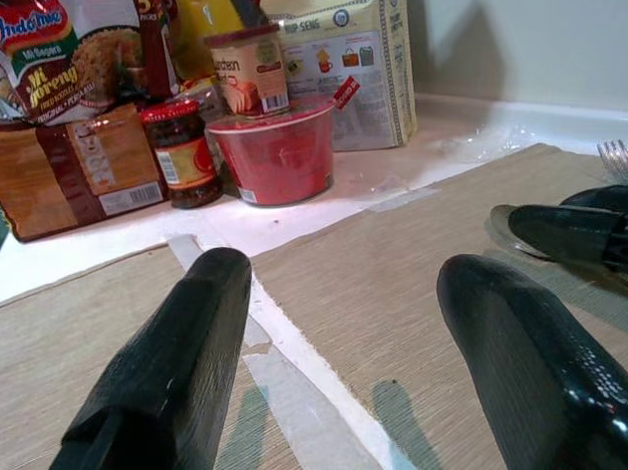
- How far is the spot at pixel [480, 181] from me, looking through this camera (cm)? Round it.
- about 37 cm
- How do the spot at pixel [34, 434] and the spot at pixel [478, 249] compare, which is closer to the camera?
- the spot at pixel [34, 434]
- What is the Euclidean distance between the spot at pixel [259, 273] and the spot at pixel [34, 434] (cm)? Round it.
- about 16 cm
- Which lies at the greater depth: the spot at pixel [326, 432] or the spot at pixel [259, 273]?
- the spot at pixel [259, 273]
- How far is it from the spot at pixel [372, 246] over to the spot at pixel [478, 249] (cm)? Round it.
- about 8 cm
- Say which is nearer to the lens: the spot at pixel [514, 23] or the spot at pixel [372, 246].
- the spot at pixel [372, 246]
